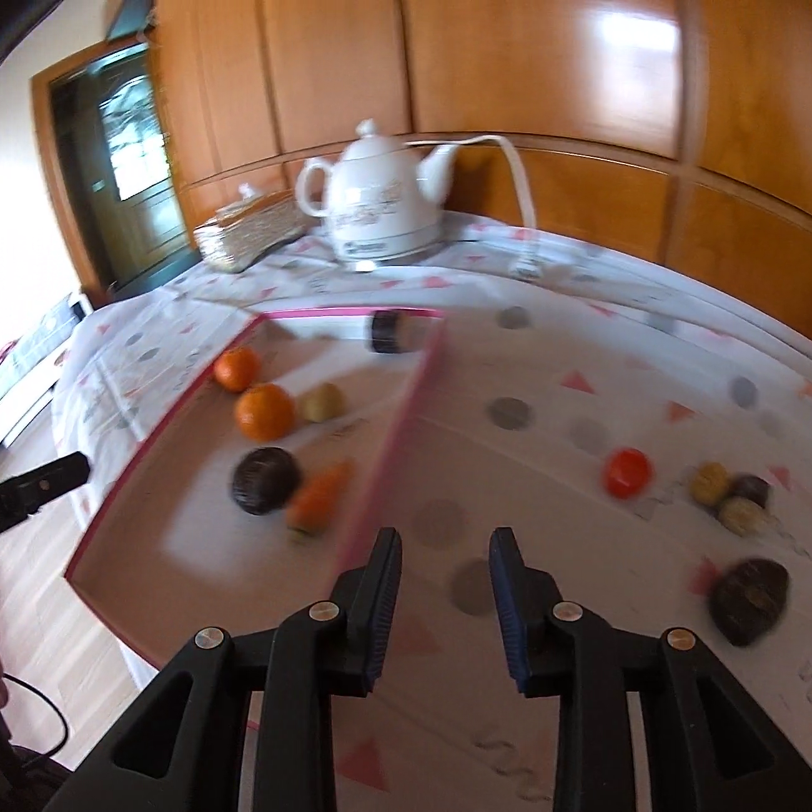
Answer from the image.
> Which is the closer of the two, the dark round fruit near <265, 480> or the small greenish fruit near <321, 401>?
the dark round fruit
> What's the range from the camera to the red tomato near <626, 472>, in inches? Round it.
about 8 in
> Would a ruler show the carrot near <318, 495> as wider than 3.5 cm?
no
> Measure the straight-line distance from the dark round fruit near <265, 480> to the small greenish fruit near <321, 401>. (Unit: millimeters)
about 68 mm
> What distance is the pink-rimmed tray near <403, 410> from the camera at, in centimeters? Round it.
about 22 cm
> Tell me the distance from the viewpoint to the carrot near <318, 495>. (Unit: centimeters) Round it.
about 19 cm
